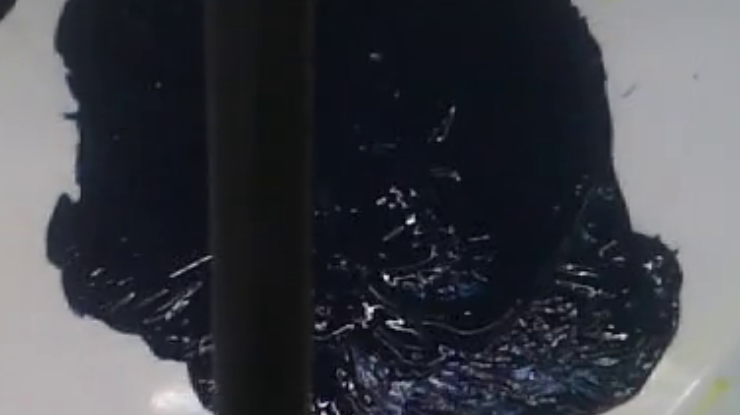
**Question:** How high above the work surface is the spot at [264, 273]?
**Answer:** approx. 101 mm

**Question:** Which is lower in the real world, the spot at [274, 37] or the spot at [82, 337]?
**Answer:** the spot at [82, 337]

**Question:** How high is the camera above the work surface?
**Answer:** approx. 196 mm

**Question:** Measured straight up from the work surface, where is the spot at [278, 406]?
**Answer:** approx. 101 mm

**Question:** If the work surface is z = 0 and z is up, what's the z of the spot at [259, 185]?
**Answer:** approx. 102 mm

